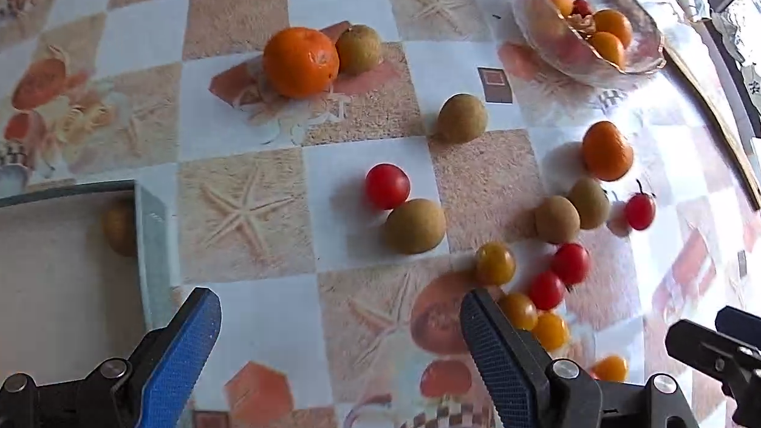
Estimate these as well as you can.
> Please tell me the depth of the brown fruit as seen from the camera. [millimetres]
145 mm.
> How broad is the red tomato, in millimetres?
22 mm.
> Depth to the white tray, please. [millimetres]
152 mm.
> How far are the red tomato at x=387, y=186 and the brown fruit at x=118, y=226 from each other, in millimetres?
123 mm.
